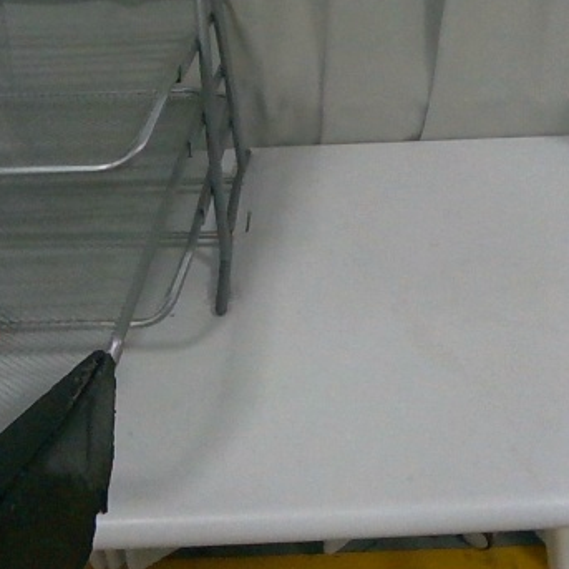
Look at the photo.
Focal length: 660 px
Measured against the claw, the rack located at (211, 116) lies left.
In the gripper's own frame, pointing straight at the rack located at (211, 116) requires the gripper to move down.
